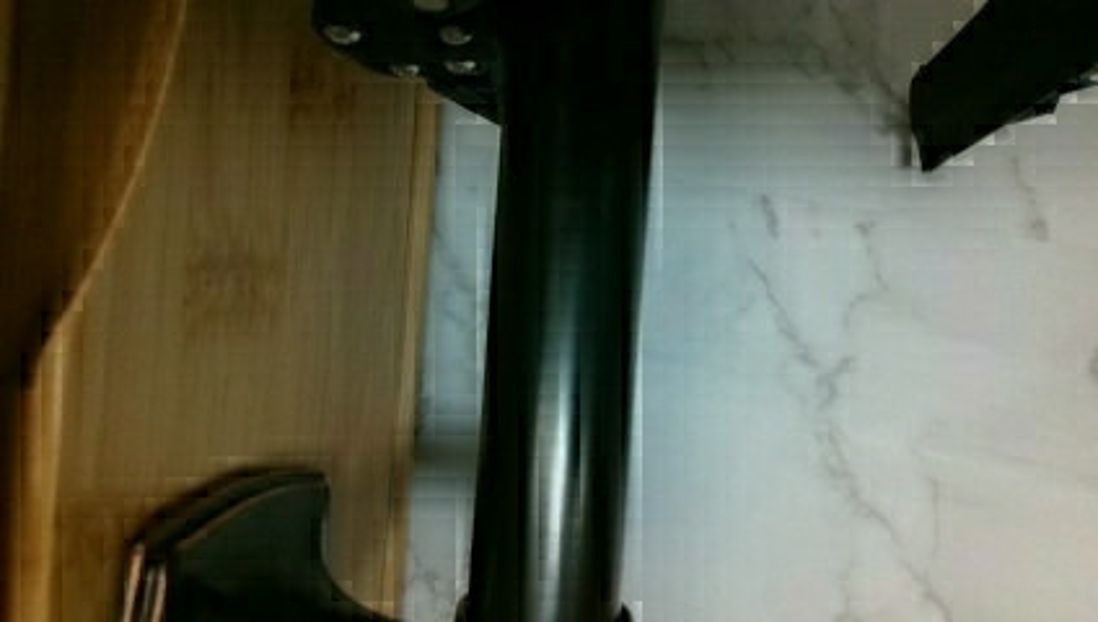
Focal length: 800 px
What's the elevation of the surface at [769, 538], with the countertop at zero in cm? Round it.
0

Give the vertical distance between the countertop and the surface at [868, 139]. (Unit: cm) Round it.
0

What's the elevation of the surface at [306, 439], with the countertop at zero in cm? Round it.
6

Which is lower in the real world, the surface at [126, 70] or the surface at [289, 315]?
surface at [289, 315]

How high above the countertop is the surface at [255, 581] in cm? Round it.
9

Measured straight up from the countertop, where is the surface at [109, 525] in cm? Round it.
11

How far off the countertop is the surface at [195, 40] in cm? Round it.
10

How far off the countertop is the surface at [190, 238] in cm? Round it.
10

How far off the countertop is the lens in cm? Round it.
19

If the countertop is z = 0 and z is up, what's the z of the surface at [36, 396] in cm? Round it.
12

